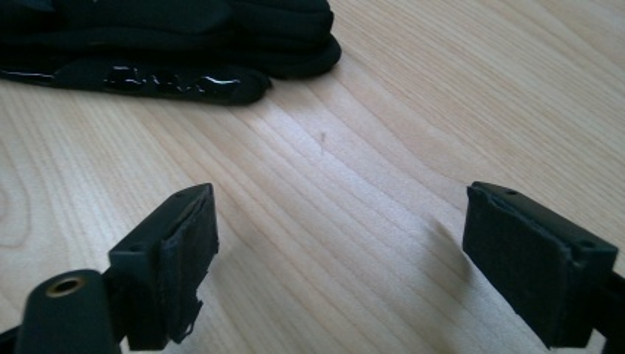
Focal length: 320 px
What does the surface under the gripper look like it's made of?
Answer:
It looks like light wood or a wood-grain laminate.
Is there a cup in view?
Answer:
No, no cup visible.
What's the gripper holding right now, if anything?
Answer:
Nothing, the jaws are open and empty.
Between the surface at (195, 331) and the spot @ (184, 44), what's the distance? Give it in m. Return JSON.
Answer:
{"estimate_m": 0.104}
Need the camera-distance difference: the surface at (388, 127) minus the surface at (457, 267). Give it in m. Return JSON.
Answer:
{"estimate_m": 0.024}
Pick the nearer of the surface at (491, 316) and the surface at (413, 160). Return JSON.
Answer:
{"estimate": "surface at (491, 316)"}
